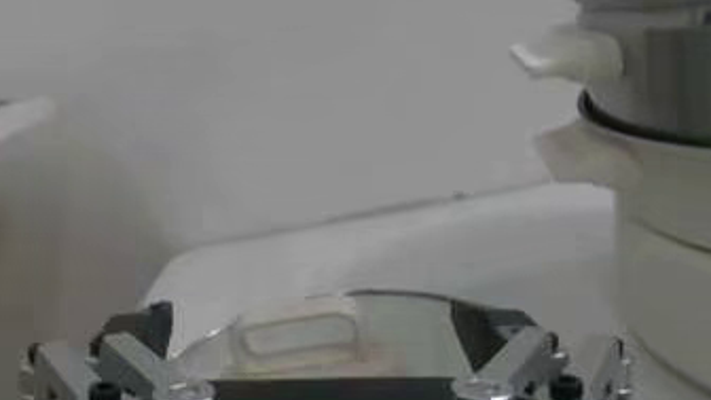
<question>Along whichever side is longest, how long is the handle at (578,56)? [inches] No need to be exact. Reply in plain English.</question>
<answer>The longest measurement of the handle at (578,56) is around 2 inches.</answer>
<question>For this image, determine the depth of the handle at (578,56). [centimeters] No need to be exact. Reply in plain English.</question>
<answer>In this image, the depth of the handle at (578,56) is roughly 36 centimeters.</answer>
